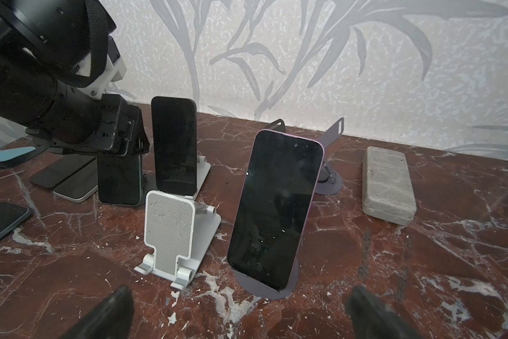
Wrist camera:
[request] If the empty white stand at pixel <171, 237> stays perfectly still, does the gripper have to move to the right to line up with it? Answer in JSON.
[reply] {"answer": false}
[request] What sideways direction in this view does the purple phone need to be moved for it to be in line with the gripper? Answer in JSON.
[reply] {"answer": "left"}
